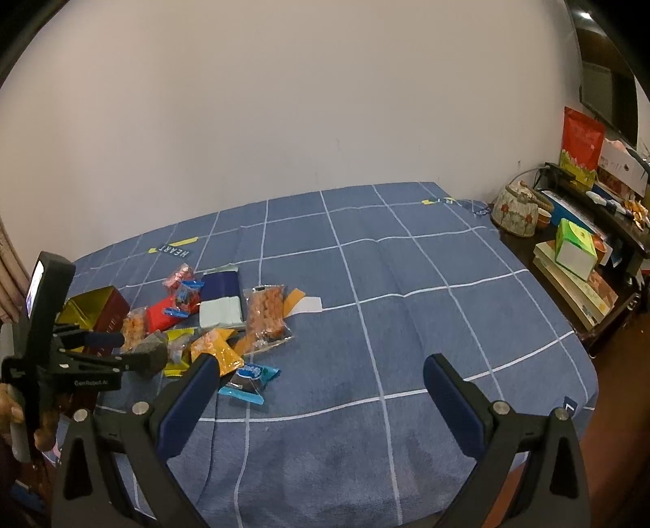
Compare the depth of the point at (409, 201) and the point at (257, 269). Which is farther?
The point at (409, 201)

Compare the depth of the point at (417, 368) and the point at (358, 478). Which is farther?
The point at (417, 368)

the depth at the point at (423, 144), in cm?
50.4 cm

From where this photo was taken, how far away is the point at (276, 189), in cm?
55.1 cm

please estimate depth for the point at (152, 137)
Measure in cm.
41.0 cm

